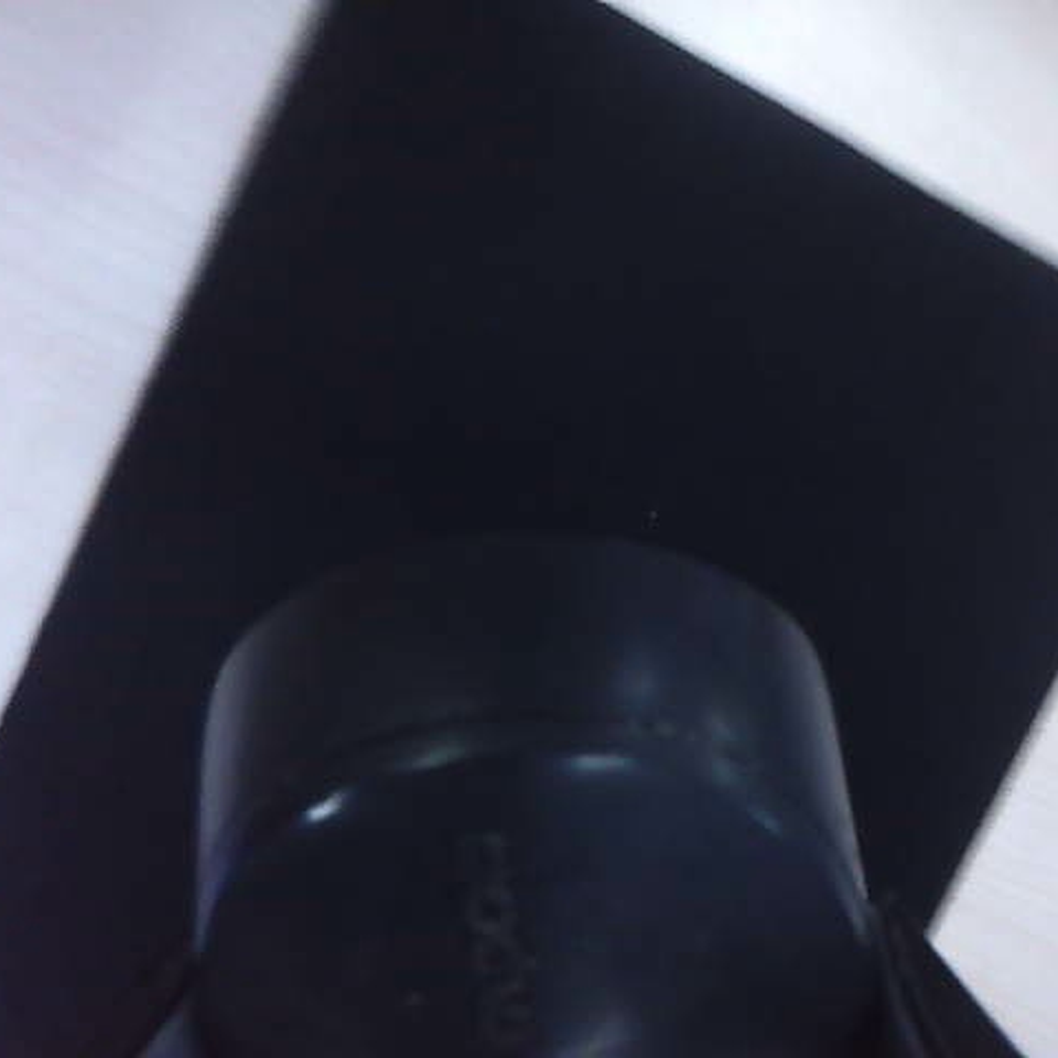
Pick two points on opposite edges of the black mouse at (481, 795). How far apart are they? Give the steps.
True size ~ 5.8 cm
Edge pixels: (201, 795), (847, 795)
Size in the image = 847 - 201 = 646 px
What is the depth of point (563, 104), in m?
0.173
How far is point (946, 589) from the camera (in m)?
0.199
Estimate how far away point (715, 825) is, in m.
0.078
